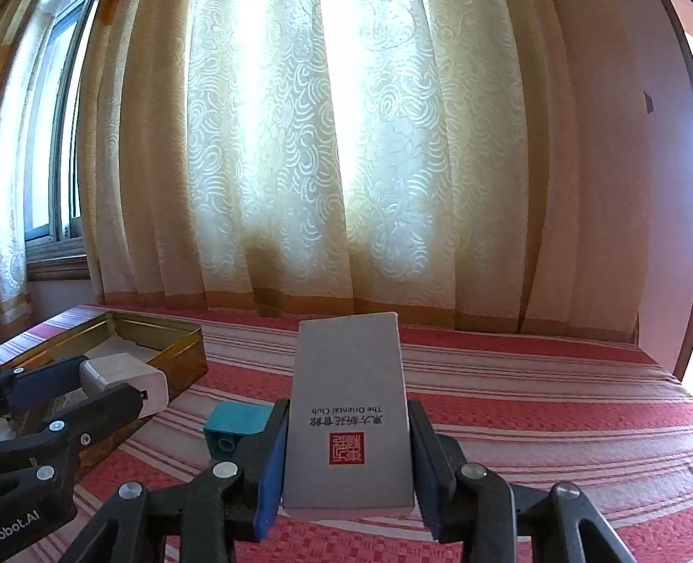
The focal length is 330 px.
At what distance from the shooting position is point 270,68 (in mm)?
414

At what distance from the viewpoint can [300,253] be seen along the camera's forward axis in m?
0.47

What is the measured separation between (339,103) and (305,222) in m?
0.18

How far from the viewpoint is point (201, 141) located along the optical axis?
1.405ft

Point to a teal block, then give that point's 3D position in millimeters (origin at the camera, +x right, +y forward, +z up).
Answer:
(236, 426), at (-79, 206, -101)

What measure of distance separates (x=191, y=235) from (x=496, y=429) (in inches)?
19.92

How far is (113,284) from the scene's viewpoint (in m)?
0.56

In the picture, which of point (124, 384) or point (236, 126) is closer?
point (124, 384)

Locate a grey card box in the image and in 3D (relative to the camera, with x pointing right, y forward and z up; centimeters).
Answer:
(348, 420), at (0.1, 9.8, -4.4)

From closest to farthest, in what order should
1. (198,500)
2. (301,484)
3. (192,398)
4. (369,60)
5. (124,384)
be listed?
(198,500)
(301,484)
(124,384)
(192,398)
(369,60)

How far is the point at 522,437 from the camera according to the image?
0.756ft

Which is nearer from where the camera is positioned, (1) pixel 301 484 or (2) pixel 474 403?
(1) pixel 301 484

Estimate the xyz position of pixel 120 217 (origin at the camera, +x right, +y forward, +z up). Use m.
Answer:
(-0.417, 0.498, 0.133)

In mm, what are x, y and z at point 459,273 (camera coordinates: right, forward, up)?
(165, 459, 14)

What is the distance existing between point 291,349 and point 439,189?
284mm

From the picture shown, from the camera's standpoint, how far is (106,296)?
0.57 m

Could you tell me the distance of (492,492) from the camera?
0.198 feet

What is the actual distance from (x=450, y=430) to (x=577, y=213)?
14.13 inches

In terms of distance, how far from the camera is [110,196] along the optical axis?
19.08 inches
